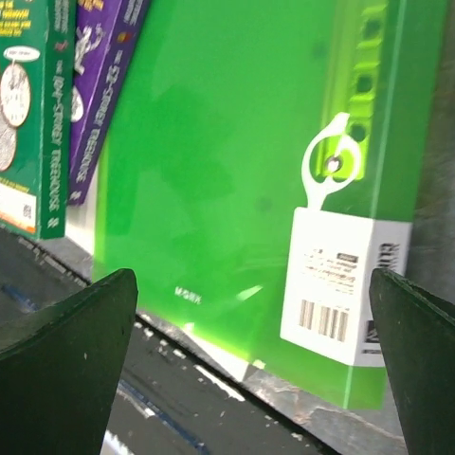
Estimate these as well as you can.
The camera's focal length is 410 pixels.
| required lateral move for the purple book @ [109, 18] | left |
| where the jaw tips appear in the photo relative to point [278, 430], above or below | above |
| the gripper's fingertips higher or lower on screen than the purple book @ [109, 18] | lower |
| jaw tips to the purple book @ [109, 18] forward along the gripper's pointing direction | 200 millimetres |
